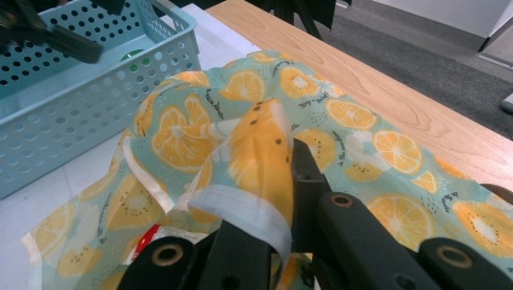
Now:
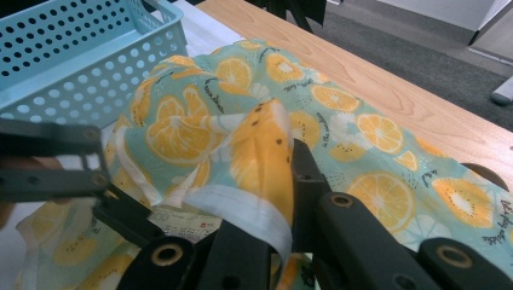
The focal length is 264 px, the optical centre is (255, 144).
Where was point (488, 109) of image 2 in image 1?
[498, 117]
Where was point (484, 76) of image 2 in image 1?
[494, 84]
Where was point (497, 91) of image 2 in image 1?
[508, 99]
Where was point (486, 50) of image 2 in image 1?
[497, 57]
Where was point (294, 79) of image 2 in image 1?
[309, 94]
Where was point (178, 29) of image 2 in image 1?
[190, 38]
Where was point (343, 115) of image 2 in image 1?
[359, 133]
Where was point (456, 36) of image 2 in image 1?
[466, 43]
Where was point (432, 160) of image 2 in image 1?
[453, 181]
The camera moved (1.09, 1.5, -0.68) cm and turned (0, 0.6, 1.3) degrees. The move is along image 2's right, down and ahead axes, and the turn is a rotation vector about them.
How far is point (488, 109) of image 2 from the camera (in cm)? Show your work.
In image 1: (498, 117)
Lens distortion: small
With the camera's turn undone = (498, 117) rotated by (0, -0.6, -1.3) degrees = (492, 112)
Parallax in x = 492 − 488 = 4 px, too small to triangulate
Depth by eye ≈ 107.0 cm
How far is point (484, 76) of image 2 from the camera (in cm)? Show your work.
In image 1: (494, 84)
Lens distortion: small
With the camera's turn undone = (494, 84) rotated by (0, -0.6, -1.3) degrees = (488, 79)
Parallax in x = 488 − 484 = 4 px, too small to triangulate
Depth by eye ≈ 117.6 cm
